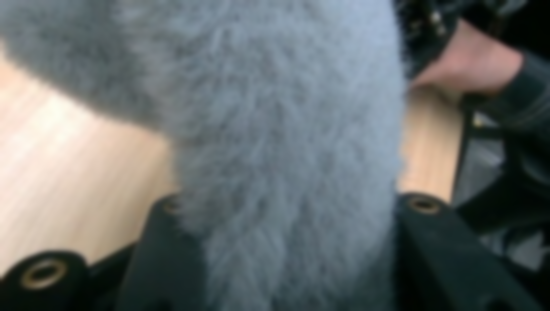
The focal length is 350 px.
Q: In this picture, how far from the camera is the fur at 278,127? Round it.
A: Close to 6 cm.
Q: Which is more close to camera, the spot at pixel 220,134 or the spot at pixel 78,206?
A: The spot at pixel 220,134.
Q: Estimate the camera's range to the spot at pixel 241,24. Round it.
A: Around 6 cm.
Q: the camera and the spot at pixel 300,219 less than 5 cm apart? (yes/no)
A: no
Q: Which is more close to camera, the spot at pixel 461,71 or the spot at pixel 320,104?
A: The spot at pixel 320,104 is in front.
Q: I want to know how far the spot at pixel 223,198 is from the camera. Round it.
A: Maybe 7 cm.
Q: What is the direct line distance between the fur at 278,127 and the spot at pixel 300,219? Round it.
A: About 2 cm.
